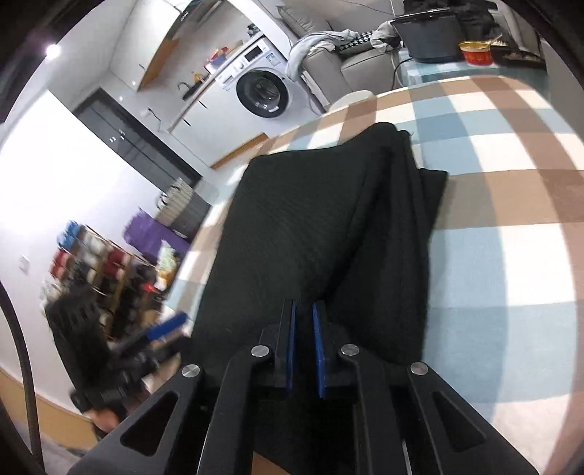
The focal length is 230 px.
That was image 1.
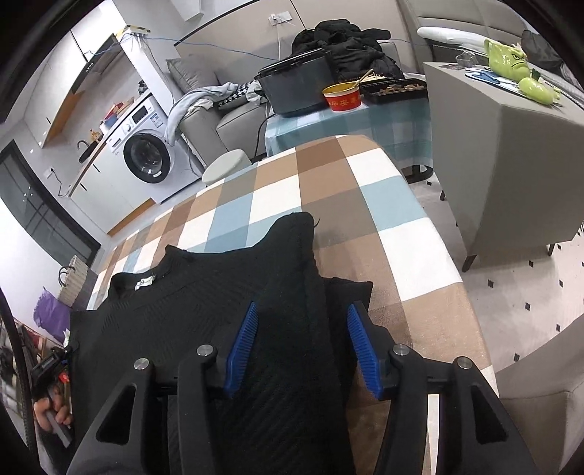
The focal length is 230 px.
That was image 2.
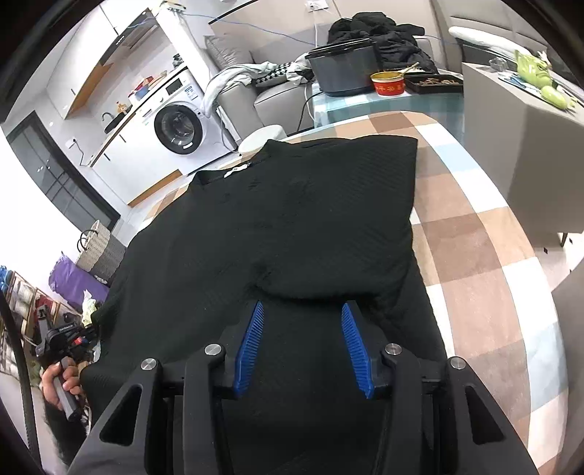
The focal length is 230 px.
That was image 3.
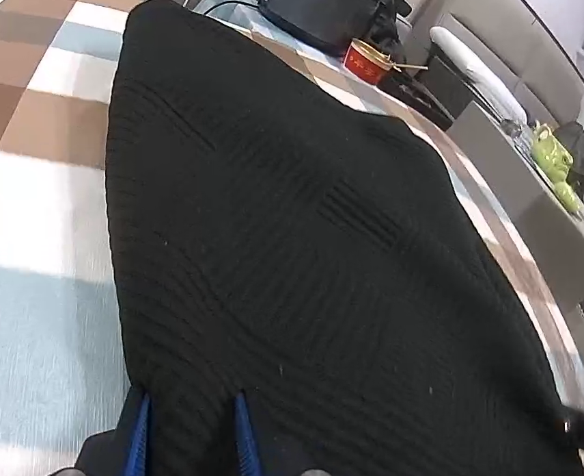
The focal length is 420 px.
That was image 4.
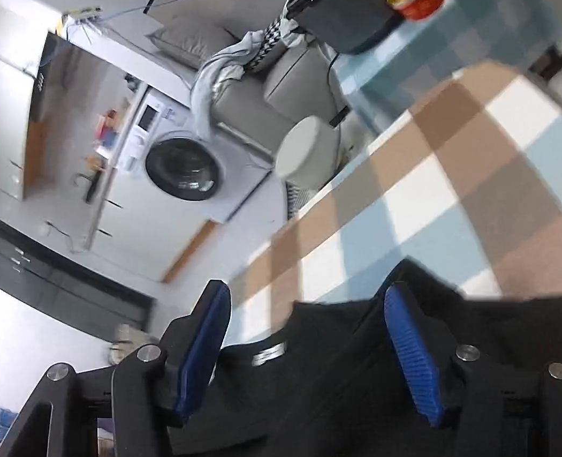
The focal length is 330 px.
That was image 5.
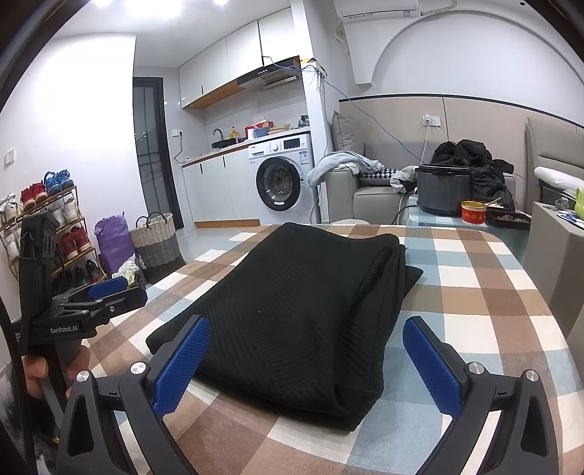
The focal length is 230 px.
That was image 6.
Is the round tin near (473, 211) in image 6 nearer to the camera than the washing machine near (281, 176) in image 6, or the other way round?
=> The round tin.
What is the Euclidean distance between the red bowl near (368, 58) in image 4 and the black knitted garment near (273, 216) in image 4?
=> About 100.6 centimetres.
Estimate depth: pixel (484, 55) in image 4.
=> About 285.3 centimetres.
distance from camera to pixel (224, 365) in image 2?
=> About 6.8 centimetres.
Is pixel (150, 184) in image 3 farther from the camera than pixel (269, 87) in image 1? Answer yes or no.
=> Yes.
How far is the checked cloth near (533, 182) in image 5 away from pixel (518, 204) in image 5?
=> About 2.1 centimetres.
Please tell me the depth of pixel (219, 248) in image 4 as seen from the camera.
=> About 16.2 centimetres.
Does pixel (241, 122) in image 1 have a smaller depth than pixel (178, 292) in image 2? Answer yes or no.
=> No.
